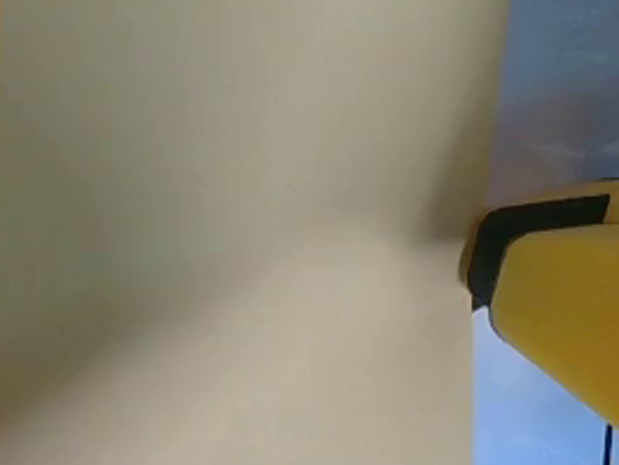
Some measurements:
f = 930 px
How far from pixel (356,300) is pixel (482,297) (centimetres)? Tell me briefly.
The distance is about 3.0 centimeters.
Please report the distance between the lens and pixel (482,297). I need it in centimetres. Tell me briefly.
About 16.0 centimeters.
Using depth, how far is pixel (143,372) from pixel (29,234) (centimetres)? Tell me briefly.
They're about 2.5 centimeters apart.
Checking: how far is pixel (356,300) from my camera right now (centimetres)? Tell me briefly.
Looks like 14.1 centimeters.
